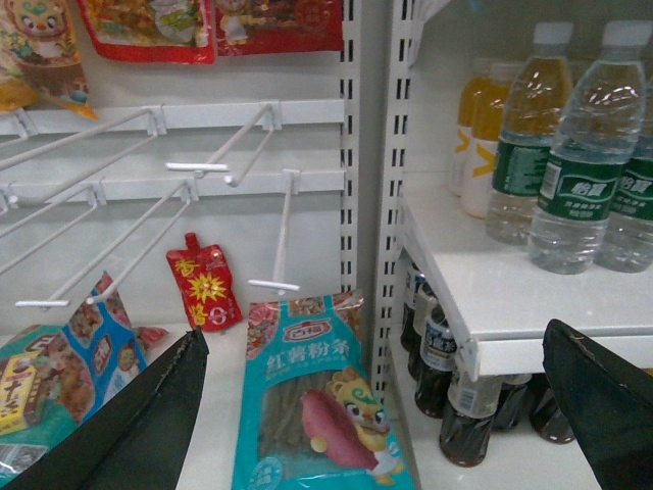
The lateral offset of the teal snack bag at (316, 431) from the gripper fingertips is 3 cm to the left.
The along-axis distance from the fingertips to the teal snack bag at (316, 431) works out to 23 cm.
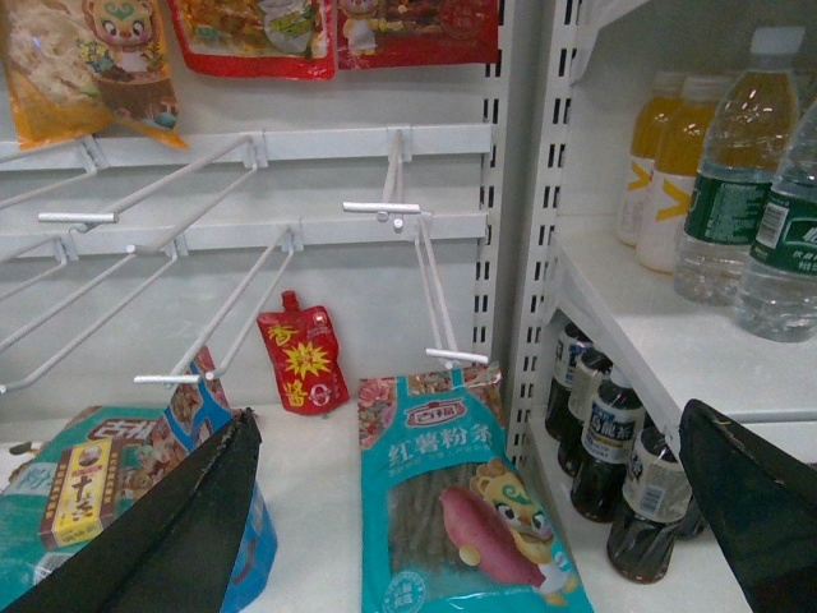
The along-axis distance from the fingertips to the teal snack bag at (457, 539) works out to 23 cm.
